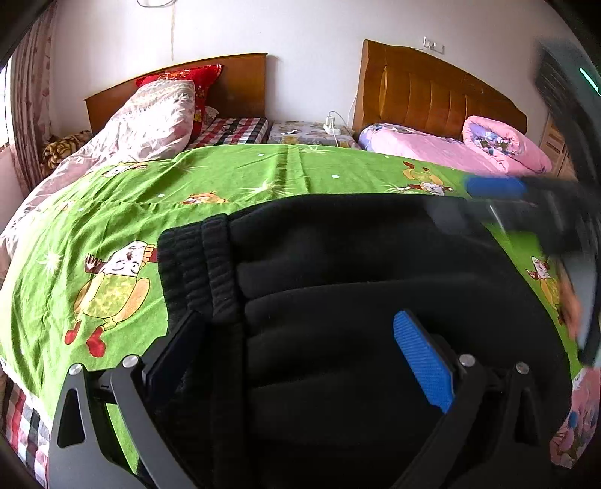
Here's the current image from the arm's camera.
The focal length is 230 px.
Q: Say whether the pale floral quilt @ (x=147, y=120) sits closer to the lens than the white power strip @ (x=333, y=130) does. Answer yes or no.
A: yes
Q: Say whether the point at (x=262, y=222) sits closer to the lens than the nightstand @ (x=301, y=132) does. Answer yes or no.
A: yes
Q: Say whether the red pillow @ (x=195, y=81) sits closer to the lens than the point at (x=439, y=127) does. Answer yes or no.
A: yes
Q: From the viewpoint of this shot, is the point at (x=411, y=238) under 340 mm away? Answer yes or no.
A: yes
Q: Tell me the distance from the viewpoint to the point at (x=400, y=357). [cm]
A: 9.8 cm
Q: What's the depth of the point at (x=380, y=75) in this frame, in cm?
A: 106.6 cm
